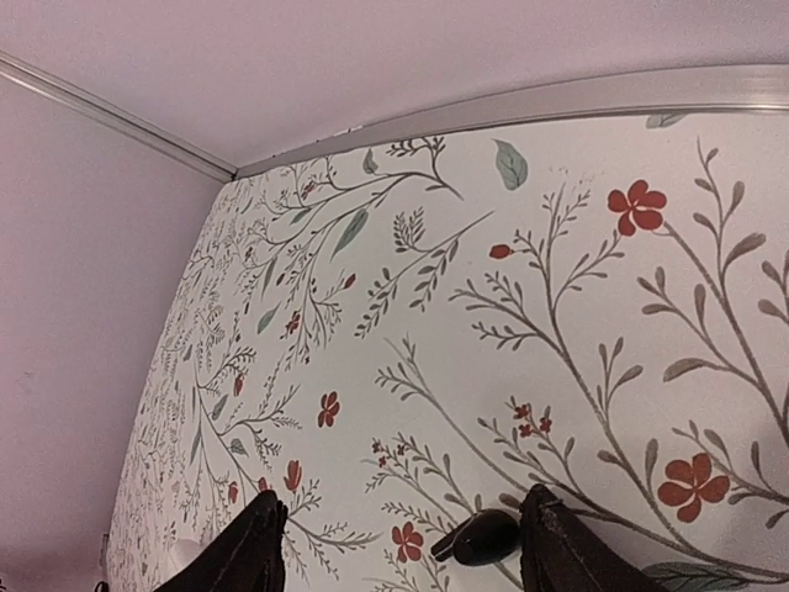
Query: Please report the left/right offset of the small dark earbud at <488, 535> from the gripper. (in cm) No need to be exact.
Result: 2 centimetres right
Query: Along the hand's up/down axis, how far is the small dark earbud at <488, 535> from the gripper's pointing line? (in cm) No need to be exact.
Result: 1 centimetre down
